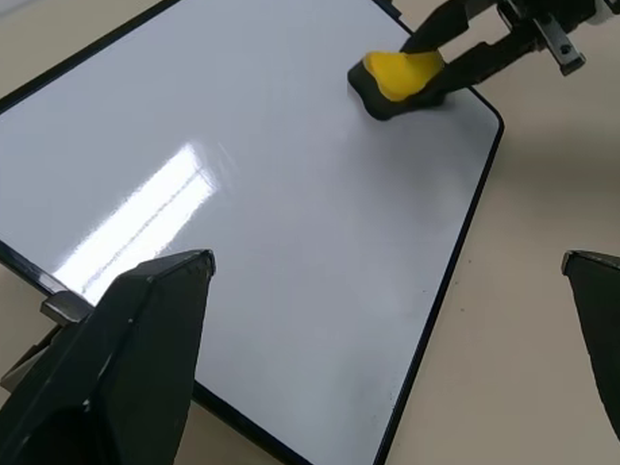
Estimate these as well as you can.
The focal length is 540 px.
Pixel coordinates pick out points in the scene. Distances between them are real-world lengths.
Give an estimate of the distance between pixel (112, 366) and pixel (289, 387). 152 millimeters
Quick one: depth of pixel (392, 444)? 220 millimeters
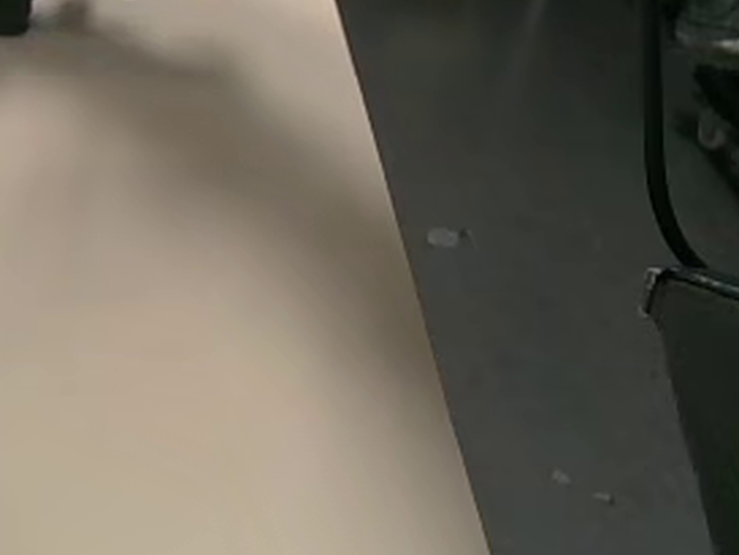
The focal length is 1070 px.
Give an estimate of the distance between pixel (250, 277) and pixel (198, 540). 105 millimeters
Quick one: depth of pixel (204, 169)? 378 millimeters
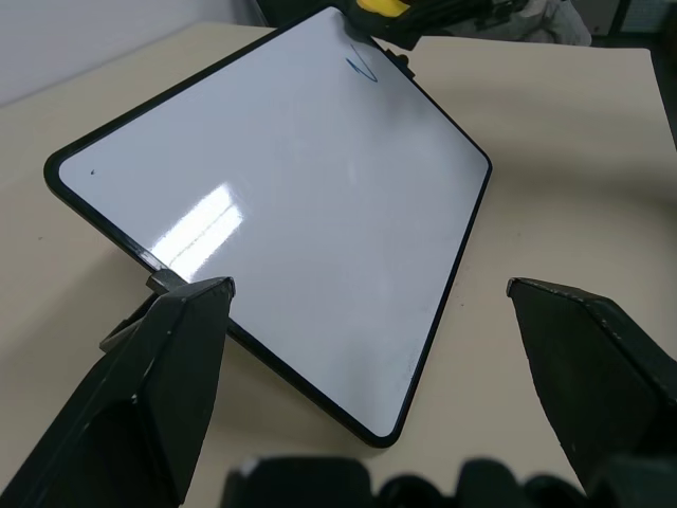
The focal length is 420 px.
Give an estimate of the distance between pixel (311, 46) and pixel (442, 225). 161 millimeters
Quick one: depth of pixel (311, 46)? 299 millimeters
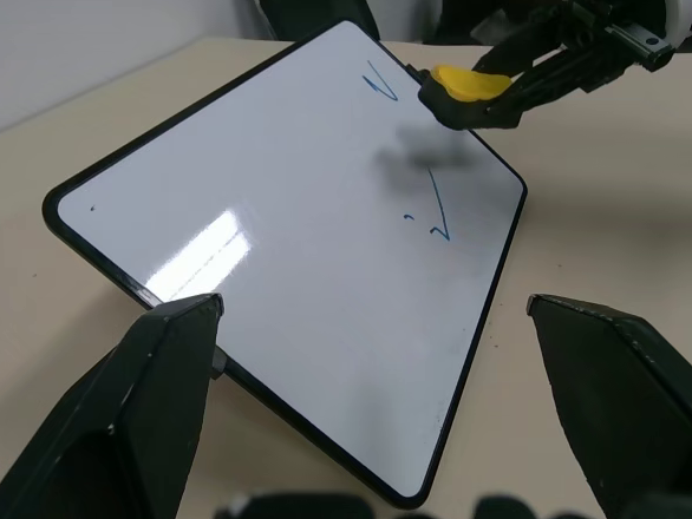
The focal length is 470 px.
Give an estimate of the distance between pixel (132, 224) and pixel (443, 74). 181 millimeters
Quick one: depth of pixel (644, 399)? 67 millimeters
